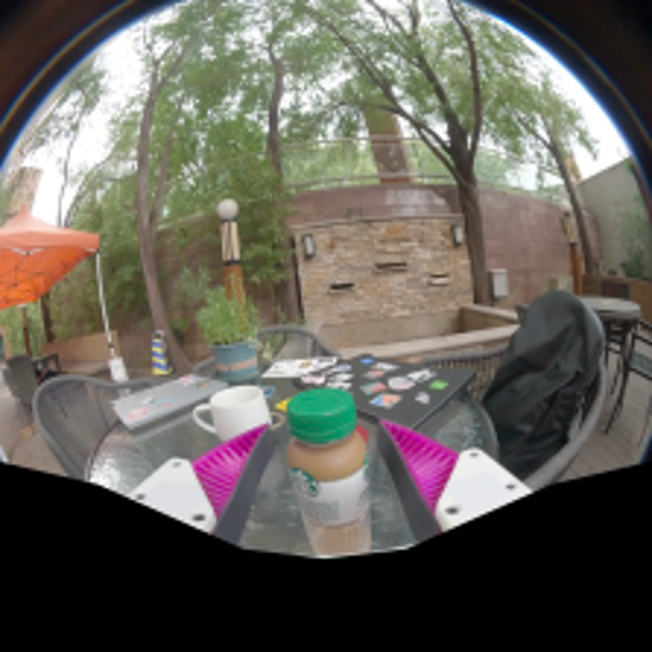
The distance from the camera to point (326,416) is 13 centimetres.
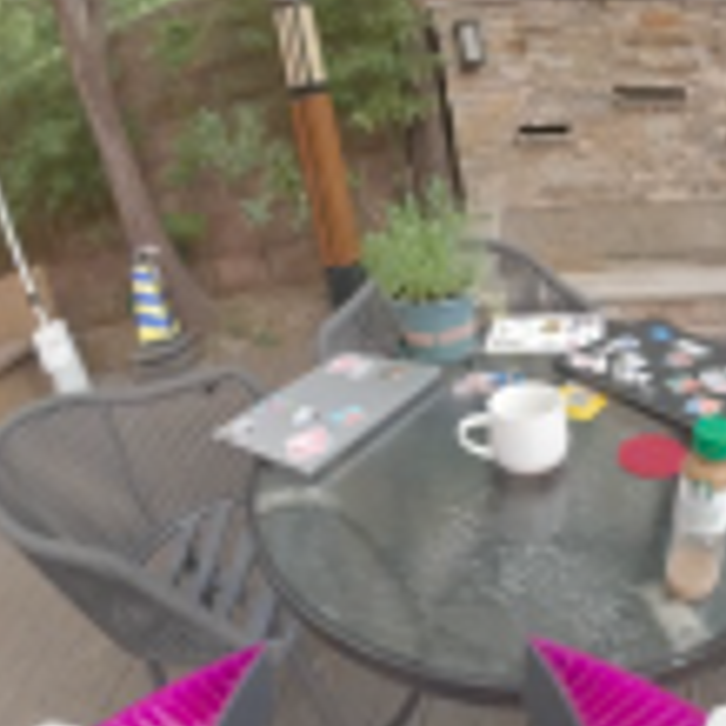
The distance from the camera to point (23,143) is 316 centimetres.
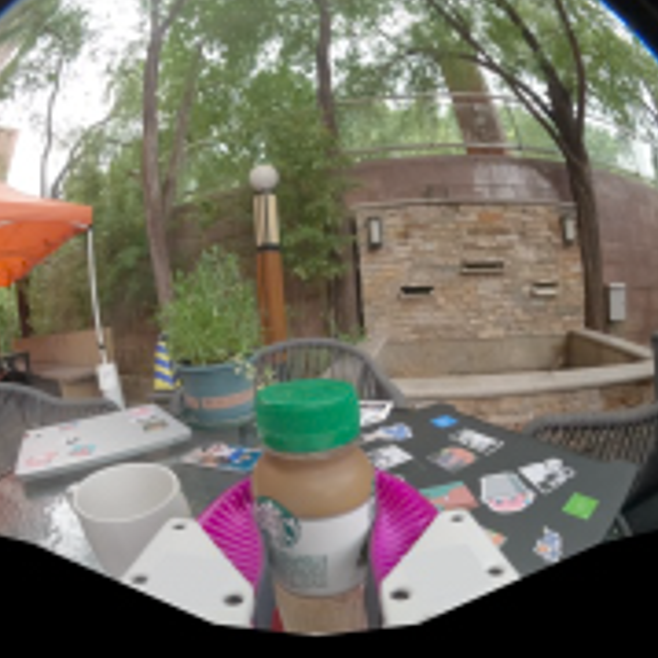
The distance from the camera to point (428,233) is 306 centimetres.
